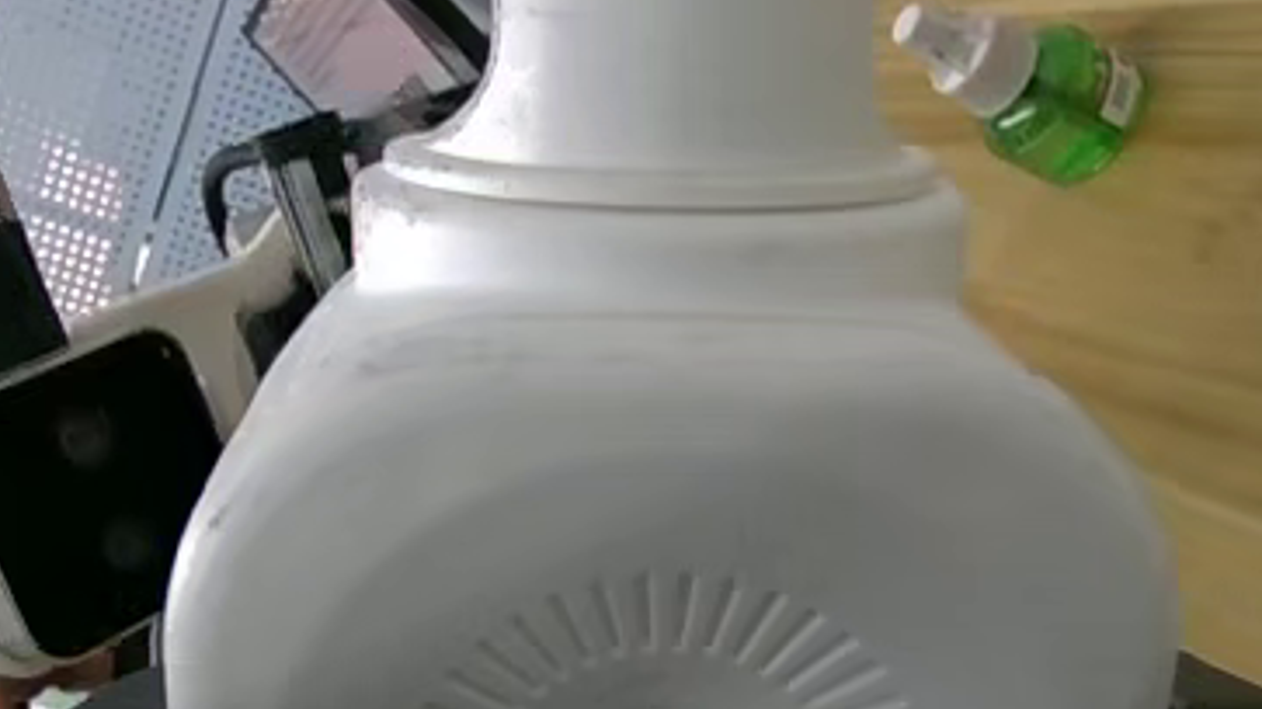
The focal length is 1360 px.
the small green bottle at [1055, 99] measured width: 3.4cm.
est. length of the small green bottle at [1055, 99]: 8.2cm.
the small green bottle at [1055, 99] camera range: 41.2cm.
